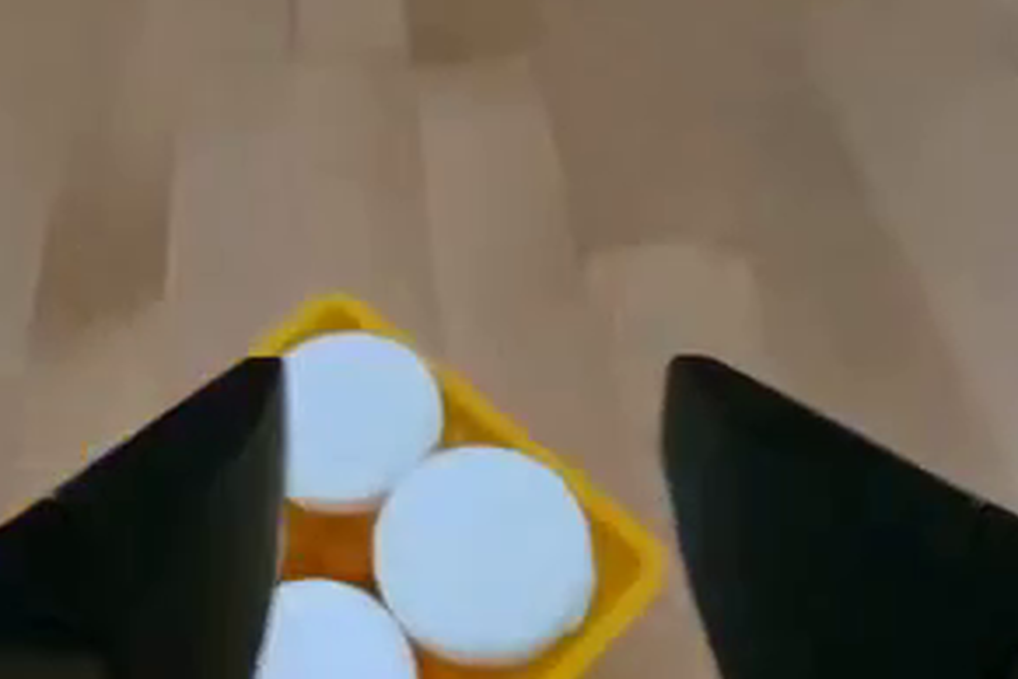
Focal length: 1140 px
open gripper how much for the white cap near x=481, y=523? approx. 4.2 cm
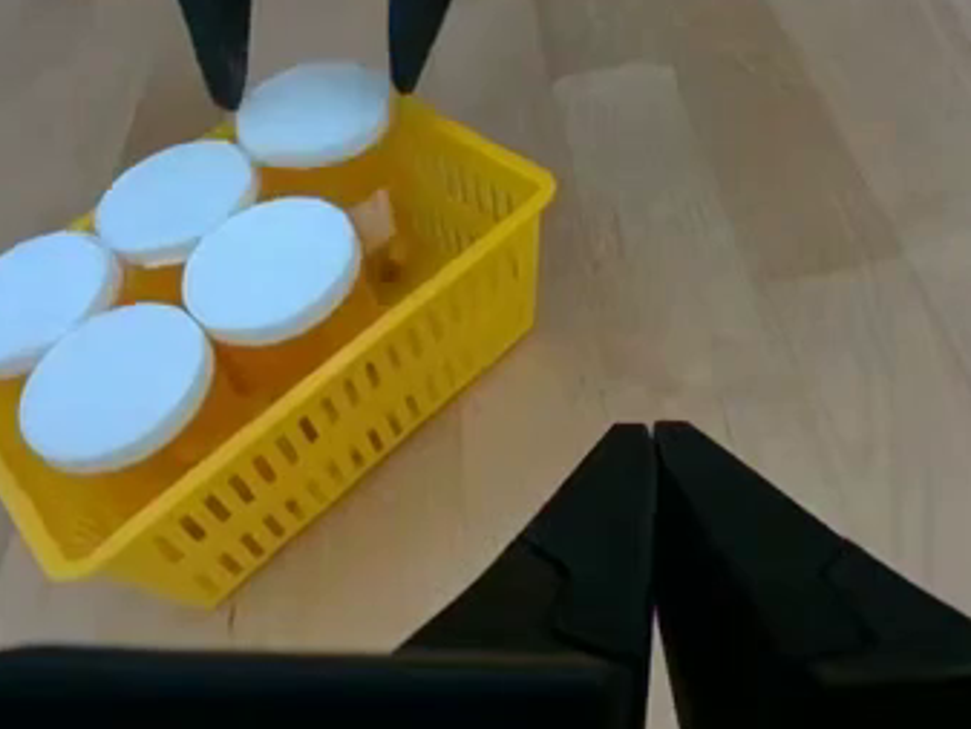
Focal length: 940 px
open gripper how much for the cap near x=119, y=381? approx. 4.3 cm
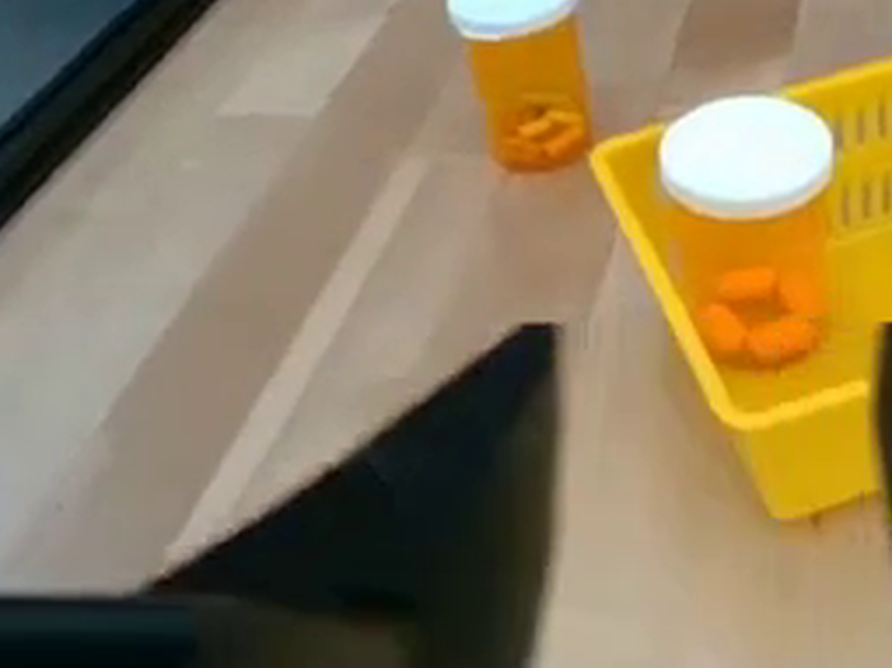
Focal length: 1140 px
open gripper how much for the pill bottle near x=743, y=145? approx. 4.2 cm
